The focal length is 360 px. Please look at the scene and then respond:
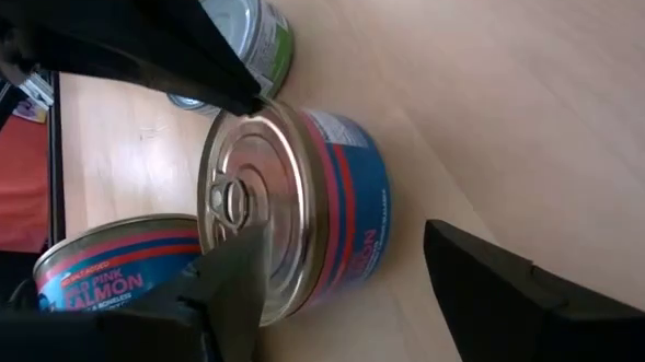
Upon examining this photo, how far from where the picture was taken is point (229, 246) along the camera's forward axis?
87 mm

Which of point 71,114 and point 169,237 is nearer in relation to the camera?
point 169,237

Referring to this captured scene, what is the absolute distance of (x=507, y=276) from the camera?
0.237 feet

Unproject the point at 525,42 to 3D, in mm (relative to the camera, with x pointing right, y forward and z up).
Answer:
(82, 146, 56)

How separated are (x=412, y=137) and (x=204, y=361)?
131mm

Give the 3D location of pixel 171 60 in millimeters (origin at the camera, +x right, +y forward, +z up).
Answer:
(-48, 112, 38)

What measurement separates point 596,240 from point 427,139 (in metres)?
0.071

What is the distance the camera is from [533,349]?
0.208 feet

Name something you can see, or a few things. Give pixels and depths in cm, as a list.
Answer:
- blue-and-red tin [118, 270]: 14.5 cm

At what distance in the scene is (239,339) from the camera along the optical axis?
3.14 inches

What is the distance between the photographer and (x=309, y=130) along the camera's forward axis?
12.6cm

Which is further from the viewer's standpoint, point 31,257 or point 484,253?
point 31,257

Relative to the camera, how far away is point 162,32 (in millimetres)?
109

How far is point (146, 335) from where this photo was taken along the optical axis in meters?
0.043

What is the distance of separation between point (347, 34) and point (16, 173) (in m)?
2.552

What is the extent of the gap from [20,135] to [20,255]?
72.5cm

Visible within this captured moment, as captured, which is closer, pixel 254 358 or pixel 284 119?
pixel 284 119

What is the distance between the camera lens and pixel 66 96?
1.430ft
